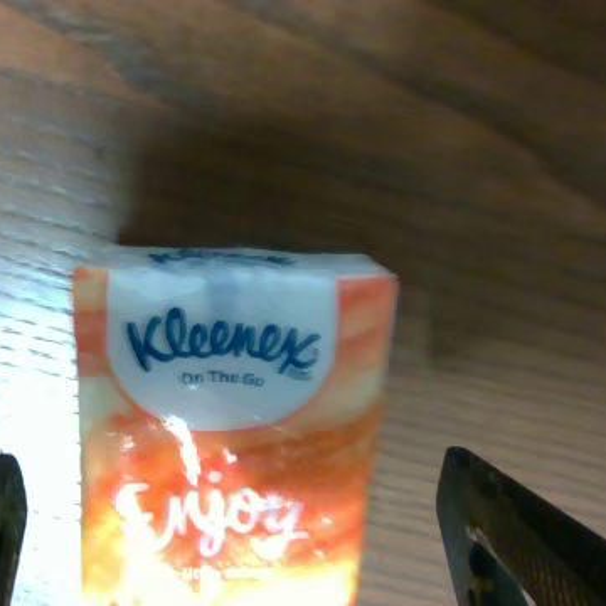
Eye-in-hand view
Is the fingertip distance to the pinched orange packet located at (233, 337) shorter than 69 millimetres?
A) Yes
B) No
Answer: A
